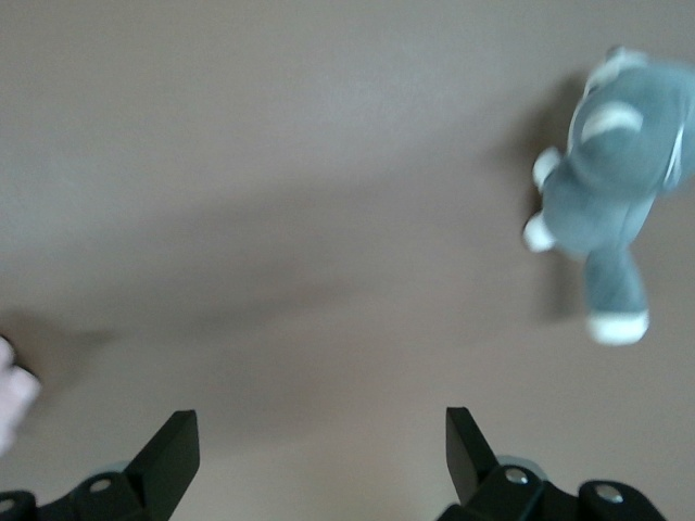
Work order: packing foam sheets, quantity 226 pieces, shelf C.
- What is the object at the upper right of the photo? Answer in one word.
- Plush
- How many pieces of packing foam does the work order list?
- The work order lists 226 pieces.
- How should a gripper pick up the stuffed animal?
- Gently, around its soft body.
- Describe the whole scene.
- A plain, light grey-beige surface fills most of the view, with soft shadows across it. A blue-grey and white stuffed animal lies at the upper right, and part of a pale pinkish-white object shows at the left edge. Two black gripper fingers reach in from the bottom.
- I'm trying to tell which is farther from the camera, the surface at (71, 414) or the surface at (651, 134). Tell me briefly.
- Farther: the surface at (71, 414)
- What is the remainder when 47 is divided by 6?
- The remainder is 5.
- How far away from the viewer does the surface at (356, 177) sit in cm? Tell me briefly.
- Maybe 47.7 cm.
